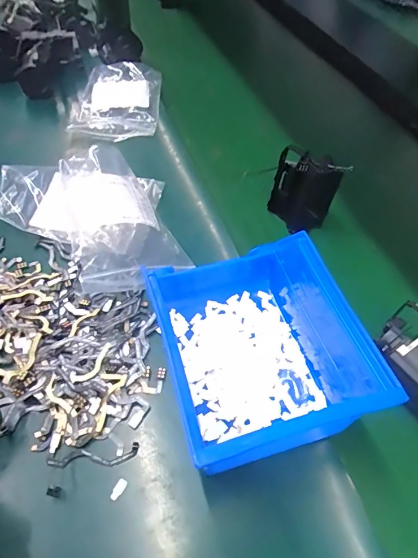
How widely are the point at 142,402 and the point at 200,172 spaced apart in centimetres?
25.9

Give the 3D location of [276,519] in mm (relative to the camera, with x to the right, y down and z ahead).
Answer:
(37, 132, 213)

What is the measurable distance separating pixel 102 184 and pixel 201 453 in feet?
0.77

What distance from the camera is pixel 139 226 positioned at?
34.3 cm

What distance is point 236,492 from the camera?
220 millimetres

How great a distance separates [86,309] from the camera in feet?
0.95

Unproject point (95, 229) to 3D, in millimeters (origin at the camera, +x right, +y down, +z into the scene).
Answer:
(-101, -44, 341)

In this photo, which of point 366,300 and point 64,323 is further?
point 366,300

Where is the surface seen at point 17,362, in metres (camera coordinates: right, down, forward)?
(-0.132, 0.057, 0.263)

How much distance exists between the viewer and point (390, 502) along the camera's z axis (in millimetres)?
231

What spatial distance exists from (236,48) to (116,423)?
0.79 metres

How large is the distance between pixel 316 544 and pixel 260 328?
132mm

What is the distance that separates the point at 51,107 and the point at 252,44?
0.57m

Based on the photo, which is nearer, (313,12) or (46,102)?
(46,102)

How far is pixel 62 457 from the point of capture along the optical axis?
0.762 ft

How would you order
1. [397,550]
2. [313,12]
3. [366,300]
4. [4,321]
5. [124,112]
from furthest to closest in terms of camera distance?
[313,12], [124,112], [366,300], [4,321], [397,550]

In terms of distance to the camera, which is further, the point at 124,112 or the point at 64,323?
the point at 124,112

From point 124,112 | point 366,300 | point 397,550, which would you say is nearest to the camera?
point 397,550

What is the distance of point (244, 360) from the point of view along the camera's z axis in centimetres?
26.6

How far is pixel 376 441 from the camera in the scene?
24.8 centimetres

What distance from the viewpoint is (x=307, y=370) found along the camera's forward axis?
264 mm

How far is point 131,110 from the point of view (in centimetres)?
46.2

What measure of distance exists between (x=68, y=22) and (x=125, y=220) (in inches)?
16.94
